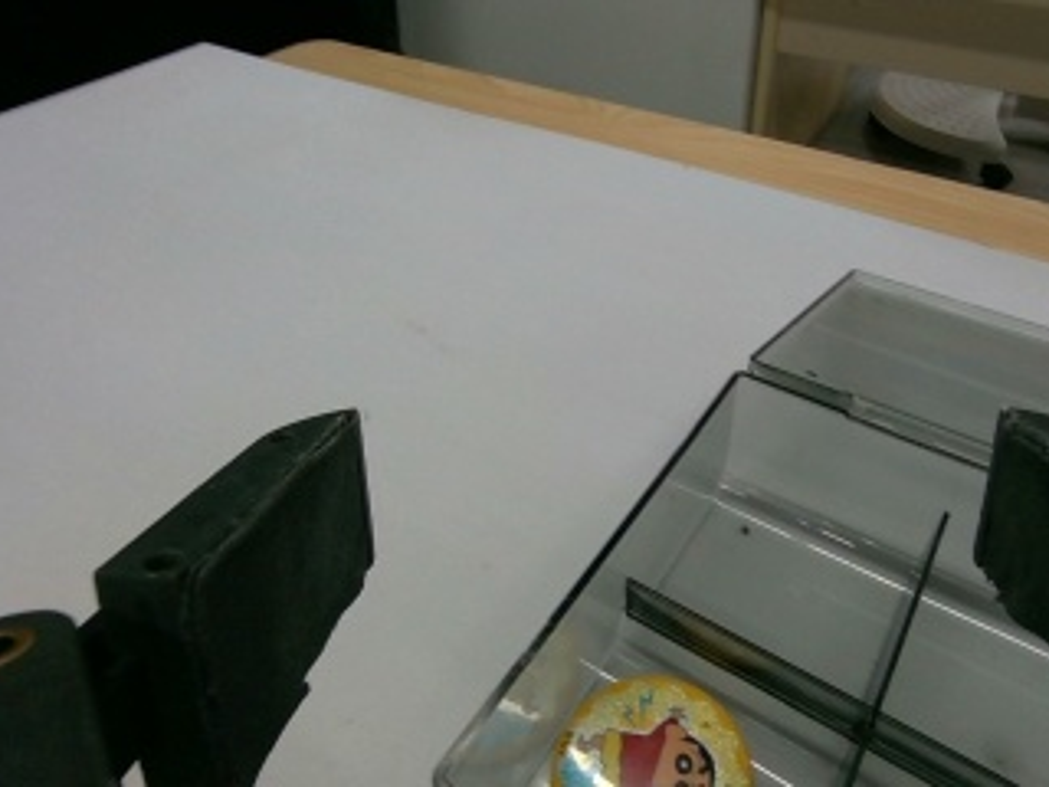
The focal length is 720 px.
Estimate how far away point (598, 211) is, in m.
0.342
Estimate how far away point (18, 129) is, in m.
0.429
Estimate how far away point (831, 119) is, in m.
1.842
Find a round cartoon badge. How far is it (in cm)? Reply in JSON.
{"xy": [653, 736], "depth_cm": 15.7}
